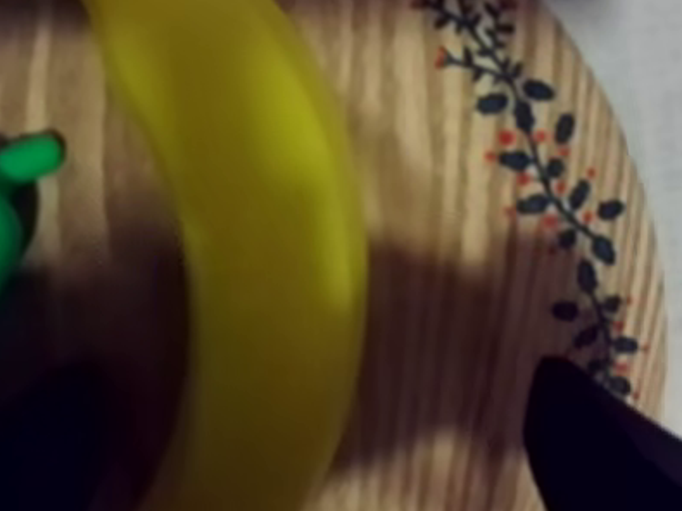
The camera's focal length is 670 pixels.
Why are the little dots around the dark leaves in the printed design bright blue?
They're red, not blue.
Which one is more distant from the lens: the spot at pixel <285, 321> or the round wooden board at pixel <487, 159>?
The round wooden board at pixel <487, 159>
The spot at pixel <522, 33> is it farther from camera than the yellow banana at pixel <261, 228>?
Yes
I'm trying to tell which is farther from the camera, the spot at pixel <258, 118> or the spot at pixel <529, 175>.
The spot at pixel <529, 175>
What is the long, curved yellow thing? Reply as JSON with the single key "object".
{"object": "banana"}
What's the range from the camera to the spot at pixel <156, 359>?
About 138mm
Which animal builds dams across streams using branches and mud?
The beaver
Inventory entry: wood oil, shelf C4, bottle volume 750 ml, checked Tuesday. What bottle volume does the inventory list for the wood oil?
750 ml
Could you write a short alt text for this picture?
A yellow banana lies on a round wooden board decorated with a leafy sprig, with part of a green object at the left edge.
